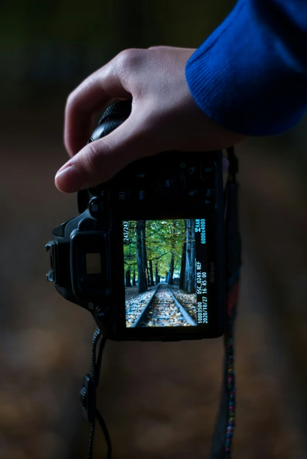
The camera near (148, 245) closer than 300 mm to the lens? No
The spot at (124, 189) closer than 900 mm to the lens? Yes
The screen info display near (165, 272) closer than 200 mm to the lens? No
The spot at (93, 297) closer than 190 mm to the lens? No
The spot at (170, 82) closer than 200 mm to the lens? No
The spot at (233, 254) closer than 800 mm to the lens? Yes
